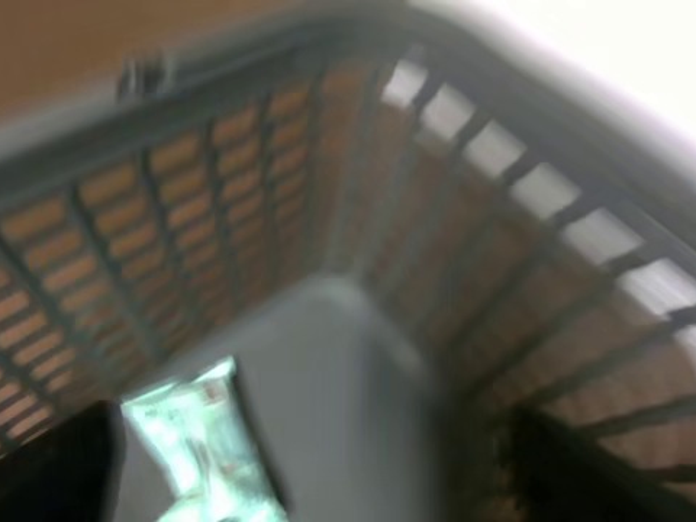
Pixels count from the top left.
### How far does the pale teal foil packet lie from the point of view of this shot in inches?
The camera sees the pale teal foil packet at a depth of 13.6 inches.

